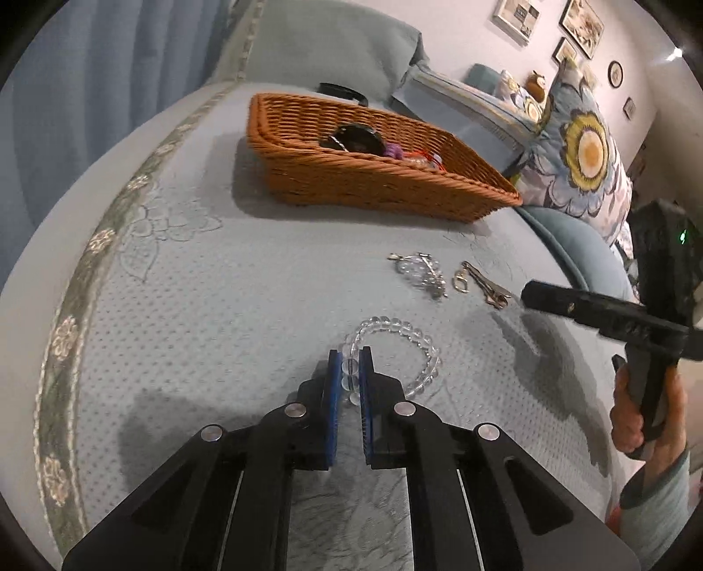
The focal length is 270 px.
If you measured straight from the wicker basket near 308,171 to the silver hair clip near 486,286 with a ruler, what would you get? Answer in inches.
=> 6.8 inches
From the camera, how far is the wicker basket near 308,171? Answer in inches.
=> 6.9 inches
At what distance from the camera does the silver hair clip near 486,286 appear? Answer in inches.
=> 8.6 inches
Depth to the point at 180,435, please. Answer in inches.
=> 3.5 inches
